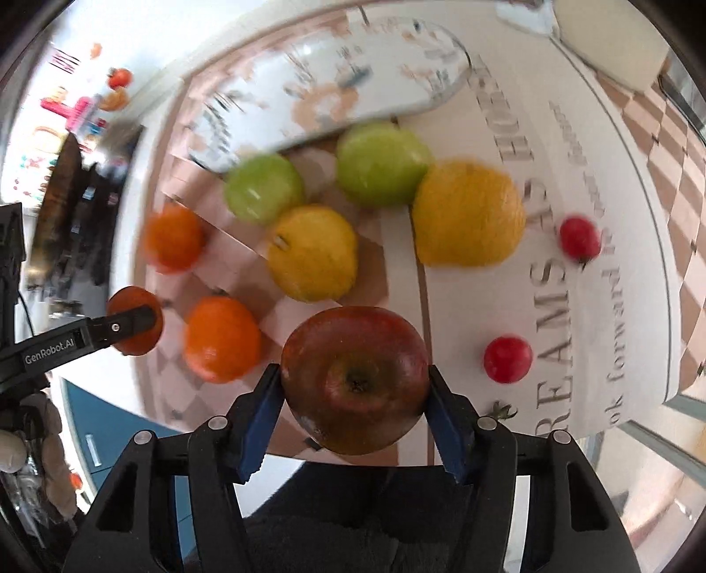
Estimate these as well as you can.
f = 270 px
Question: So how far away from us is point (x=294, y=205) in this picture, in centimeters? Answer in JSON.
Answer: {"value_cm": 16.1}

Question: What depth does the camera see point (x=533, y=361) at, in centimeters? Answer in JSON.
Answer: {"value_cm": 13.6}

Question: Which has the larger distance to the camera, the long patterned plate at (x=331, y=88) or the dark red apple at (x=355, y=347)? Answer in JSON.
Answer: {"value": "long patterned plate"}

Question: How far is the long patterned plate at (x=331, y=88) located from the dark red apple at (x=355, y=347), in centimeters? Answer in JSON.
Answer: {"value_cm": 22.5}

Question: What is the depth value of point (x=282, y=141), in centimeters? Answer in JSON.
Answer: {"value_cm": 19.3}

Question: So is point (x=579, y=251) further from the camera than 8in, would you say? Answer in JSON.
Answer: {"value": false}

